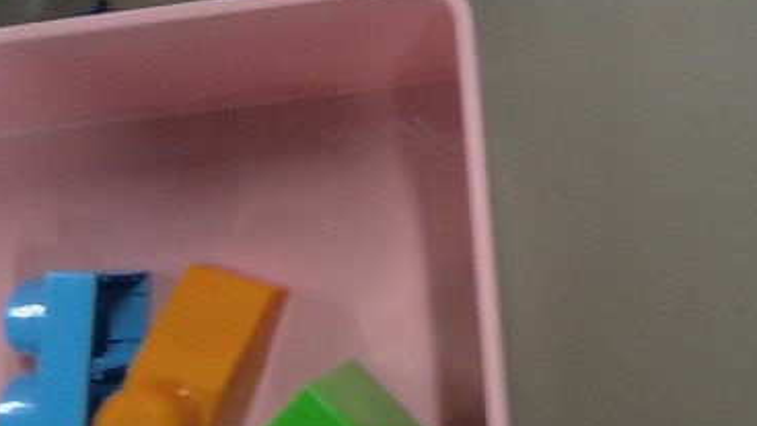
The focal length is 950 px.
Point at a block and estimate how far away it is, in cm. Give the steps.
Pixel: (173, 422)
Opposite edges: (136, 360), (249, 399)
Size in the image = √((249 − 136)² + (399 − 360)²) = 120 px
True size ≈ 3.9 cm
Depth = focal length × true size ÷ size in the image = 950 × 3.9 ÷ 120 = 30.9 cm
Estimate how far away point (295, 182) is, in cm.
33.7
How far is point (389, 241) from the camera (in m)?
0.332
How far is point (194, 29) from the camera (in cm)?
26.0
